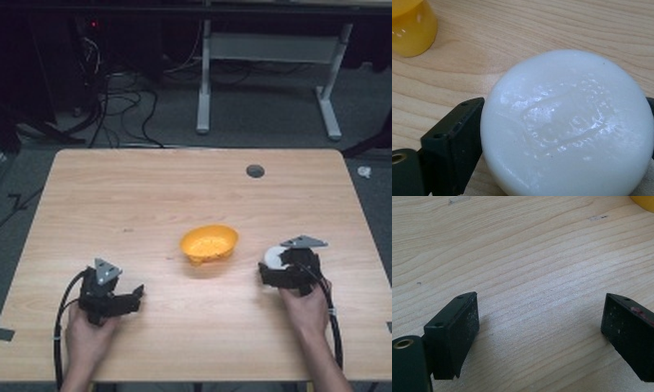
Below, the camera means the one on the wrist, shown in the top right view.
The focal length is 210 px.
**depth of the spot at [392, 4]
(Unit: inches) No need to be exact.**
Approximately 4 inches

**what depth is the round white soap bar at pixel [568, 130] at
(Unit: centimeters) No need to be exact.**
Approximately 7 centimeters

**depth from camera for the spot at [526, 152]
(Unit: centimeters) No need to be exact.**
Approximately 7 centimeters

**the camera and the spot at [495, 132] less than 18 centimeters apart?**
Yes

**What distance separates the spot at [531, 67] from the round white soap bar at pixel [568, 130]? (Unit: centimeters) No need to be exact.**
Approximately 3 centimeters

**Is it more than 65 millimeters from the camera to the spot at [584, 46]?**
Yes

